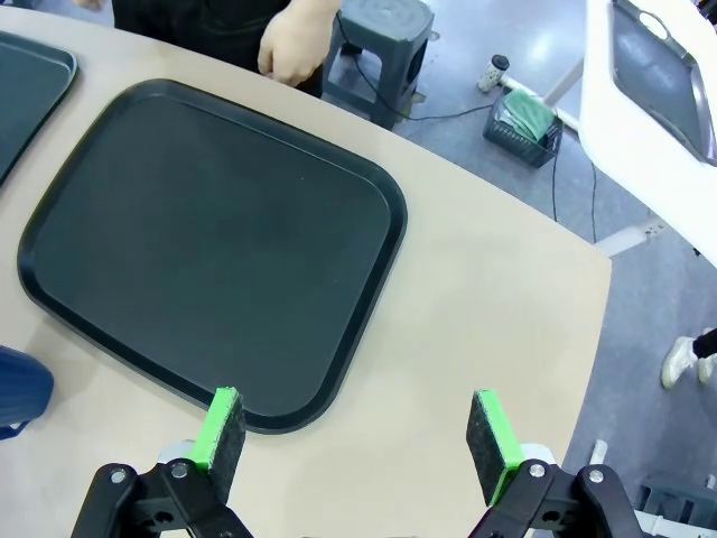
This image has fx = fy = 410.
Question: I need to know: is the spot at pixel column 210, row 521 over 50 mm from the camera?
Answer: yes

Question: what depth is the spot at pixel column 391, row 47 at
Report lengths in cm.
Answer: about 103.9 cm

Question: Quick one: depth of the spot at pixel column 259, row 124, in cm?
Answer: about 37.5 cm

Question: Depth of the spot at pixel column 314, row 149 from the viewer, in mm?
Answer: about 379 mm

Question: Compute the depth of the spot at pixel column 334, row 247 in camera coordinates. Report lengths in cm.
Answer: about 36.4 cm

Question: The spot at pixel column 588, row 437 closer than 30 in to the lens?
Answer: no

